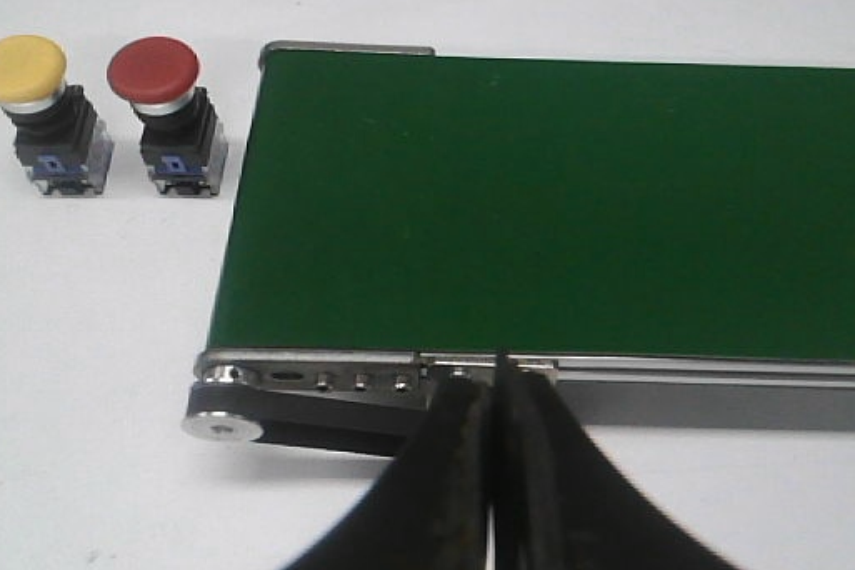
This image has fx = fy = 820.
**Which sideways move, left or right, gets the gripper away from the red button @ (155, 69)?**
right

**To line the gripper up with the yellow button @ (22, 69) along the image's horizontal axis, should it move left or right?**
left

**If the gripper has to reach the yellow button @ (22, 69), which way should it move vertically in the image, up or down?**
up

